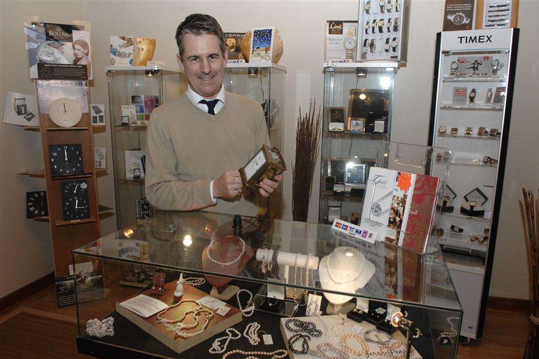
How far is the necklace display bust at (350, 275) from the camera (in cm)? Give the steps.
Edges: (364, 255), (324, 296)
Real span ≈ 19.6 cm
Apparent span = sqrt((364 - 324)^2 + (296 - 255)^2) = 57 px
Focal length ≈ 380 px
Distance from the camera = focal length * real span / apparent span = 380 * 19.6 / 57 = 130.7 cm
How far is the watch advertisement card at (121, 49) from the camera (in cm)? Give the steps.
Edges: (121, 35), (121, 66)
Real span ≈ 31.4 cm
Apparent span = 66 - 35 = 31 px
Distance from the camera = focal length * real span / apparent span = 380 * 31.4 / 31 = 384.9 cm
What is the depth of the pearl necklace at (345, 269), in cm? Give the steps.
Edges: (326, 263), (365, 263)
Real span ≈ 13.1 cm
Apparent span = 365 - 326 = 39 px
Distance from the camera = focal length * real span / apparent span = 380 * 13.1 / 39 = 127.6 cm
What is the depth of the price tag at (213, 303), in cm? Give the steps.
Edges: (196, 300), (226, 303)
Real span ≈ 12.0 cm
Apparent span = sqrt((226 - 196)^2 + (303 - 300)^2) = 30 px
Distance from the camera = focal length * real span / apparent span = 380 * 12.0 / 30 = 152.0 cm
